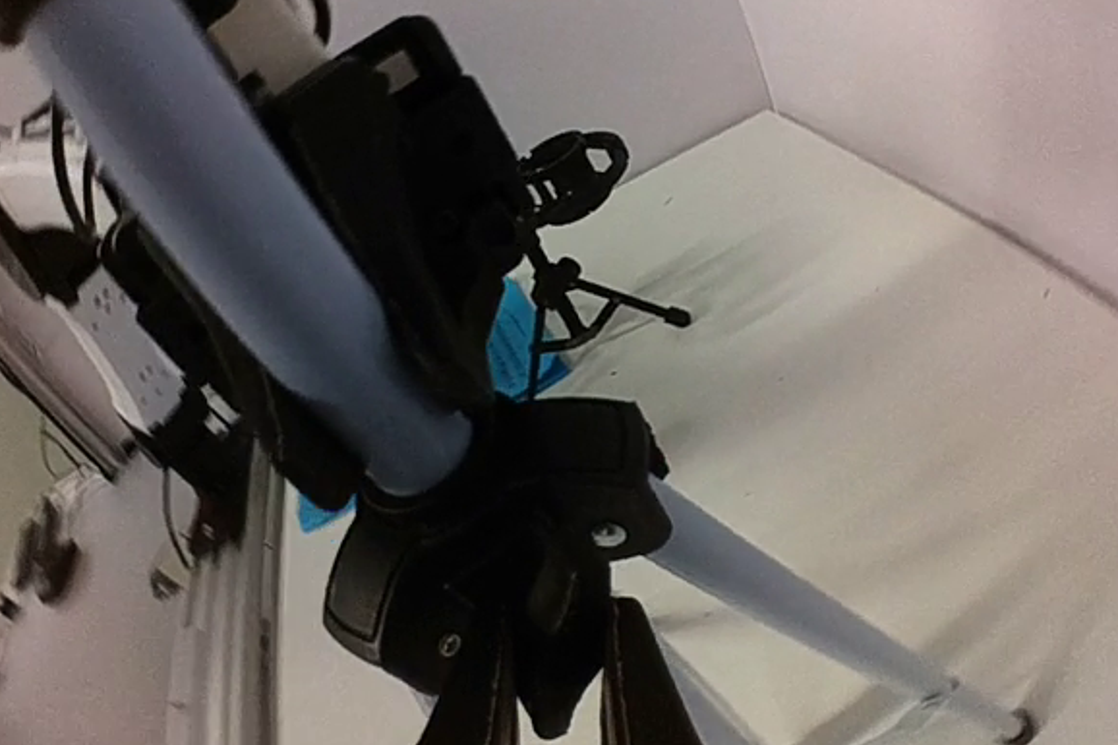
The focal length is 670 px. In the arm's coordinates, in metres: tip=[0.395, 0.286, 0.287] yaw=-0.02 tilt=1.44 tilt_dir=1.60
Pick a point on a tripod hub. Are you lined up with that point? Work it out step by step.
Tripod hub: pixel (540, 544)
Where the gripper would land if lowered vertically: (560, 632)
Offset right in the picture ≈ 0.002 m
Offset up in the picture ≈ 0.010 m
Picture right, in the arm's axes = (cos(yaw), sin(yaw)) = (cos(-0.02), sin(-0.02)) = (1.000, -0.020)
Picture up, in the arm's axes = (-sin(yaw), cos(yaw)) = (0.020, 1.000)
Move = offset right * picture right + offset up * picture up = 0.002 * (1.000, -0.020) + 0.010 * (0.020, 1.000) = (0.002, 0.010) m
Goal = tip + move = (0.395, 0.286) + (0.002, 0.010) = (0.397, 0.296) m
Distance to move = sqrt(0.002^2 + 0.010^2) = 0.010 m
Lined up (within 0.02 m)? 0.010 < 0.02, so yes
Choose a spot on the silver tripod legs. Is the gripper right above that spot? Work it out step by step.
Silver tripod legs: pixel (792, 593)
Where the gripper would land if lowered vertically: (560, 632)
Offset right in the picture ≈ 0.036 m
Offset up in the picture ≈ 0.019 m
Picture right, in the arm's axes = (cos(yaw), sin(yaw)) = (cos(-0.02), sin(-0.02)) = (1.000, -0.020)
Picture up, in the arm's axes = (-sin(yaw), cos(yaw)) = (0.020, 1.000)
Move = offset right * picture right + offset up * picture up = 0.036 * (1.000, -0.020) + 0.019 * (0.020, 1.000) = (0.036, 0.018) m
Goal = tip + move = (0.395, 0.286) + (0.036, 0.018) = (0.431, 0.304) m
Distance to move = sqrt(0.036^2 + 0.018^2) = 0.040 m
Lined up (within 0.02 m)? 0.040 >= 0.02, so no
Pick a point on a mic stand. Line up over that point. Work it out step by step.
Mic stand: pixel (575, 177)
Where the gripper would land if lowered vertically: (560, 632)
Offset right in the picture ≈ -0.020 m (measured parallel to the ground, though from here the point appears right of the landing spot)
Offset up in the picture ≈ 0.346 m
Picture right, in the arm's axes = (cos(yaw), sin(yaw)) = (cos(-0.02), sin(-0.02)) = (1.000, -0.020)
Picture up, in the arm's axes = (-sin(yaw), cos(yaw)) = (0.020, 1.000)
Move = offset right * picture right + offset up * picture up = -0.020 * (1.000, -0.020) + 0.346 * (0.020, 1.000) = (-0.013, 0.346) m
Goal = tip + move = (0.395, 0.286) + (-0.013, 0.346) = (0.382, 0.632) m
Distance to move = sqrt((-0.013)^2 + 0.346^2) = 0.346 m
Lined up already (within 0.02 m)? 0.346 >= 0.02, so no
